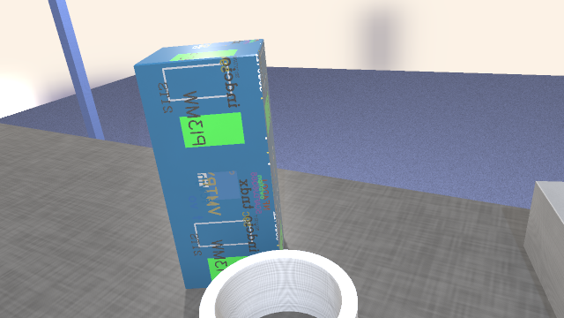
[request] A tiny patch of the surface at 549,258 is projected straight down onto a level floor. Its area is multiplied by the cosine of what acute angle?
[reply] 90°.
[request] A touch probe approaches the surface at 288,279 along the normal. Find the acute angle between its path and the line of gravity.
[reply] 90°.
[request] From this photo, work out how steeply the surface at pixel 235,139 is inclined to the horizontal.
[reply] 90°.
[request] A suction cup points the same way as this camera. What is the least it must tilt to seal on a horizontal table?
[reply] 66°.
